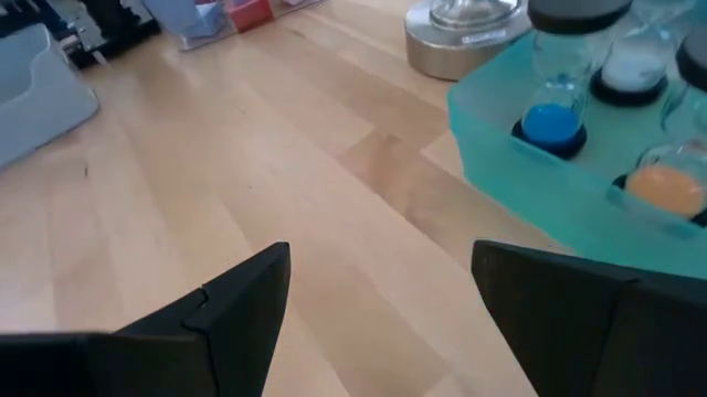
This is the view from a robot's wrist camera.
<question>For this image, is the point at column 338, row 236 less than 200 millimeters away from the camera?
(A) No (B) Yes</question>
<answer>A</answer>
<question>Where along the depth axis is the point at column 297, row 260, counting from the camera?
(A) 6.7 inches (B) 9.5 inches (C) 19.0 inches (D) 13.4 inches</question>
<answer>B</answer>
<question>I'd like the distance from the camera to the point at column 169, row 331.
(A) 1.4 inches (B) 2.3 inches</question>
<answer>B</answer>
